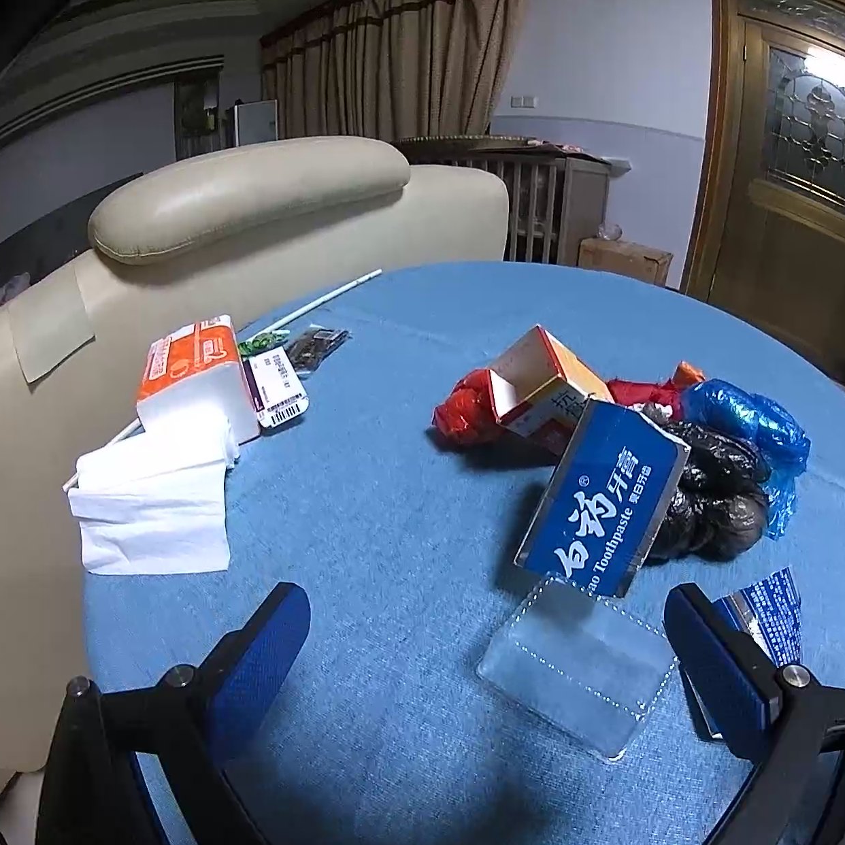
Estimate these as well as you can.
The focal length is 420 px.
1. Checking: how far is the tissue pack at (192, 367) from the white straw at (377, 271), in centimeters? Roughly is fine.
Approx. 45 centimeters.
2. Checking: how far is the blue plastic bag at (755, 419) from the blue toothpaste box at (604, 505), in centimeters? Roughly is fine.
Approx. 13 centimeters.
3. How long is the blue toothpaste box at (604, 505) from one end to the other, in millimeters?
Approx. 84 millimeters.
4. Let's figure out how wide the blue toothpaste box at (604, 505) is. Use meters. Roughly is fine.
Approx. 0.06 meters.
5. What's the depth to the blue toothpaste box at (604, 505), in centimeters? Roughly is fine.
Approx. 18 centimeters.
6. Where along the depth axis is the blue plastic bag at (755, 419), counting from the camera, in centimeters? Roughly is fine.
Approx. 22 centimeters.
